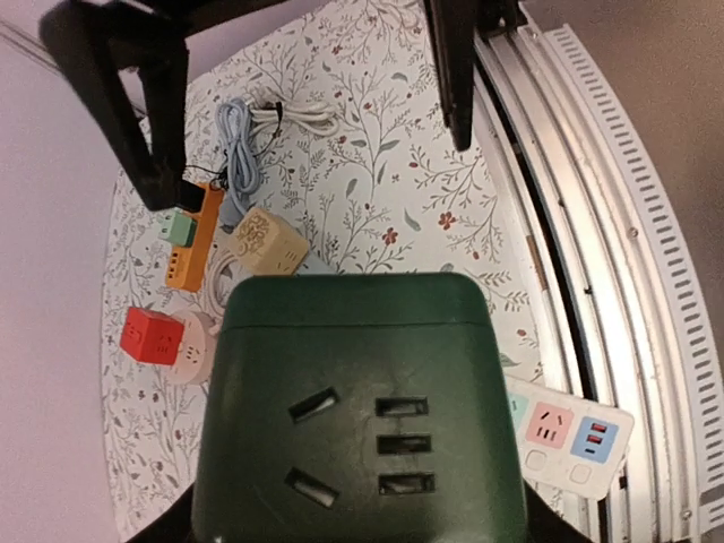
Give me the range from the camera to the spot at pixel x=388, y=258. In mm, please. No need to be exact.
I'd estimate 406 mm.

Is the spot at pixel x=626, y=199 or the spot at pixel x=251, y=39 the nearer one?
Going with the spot at pixel x=626, y=199.

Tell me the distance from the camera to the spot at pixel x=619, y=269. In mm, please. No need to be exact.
It's 302 mm away.

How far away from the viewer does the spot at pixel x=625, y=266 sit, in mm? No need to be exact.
Estimated at 300 mm.

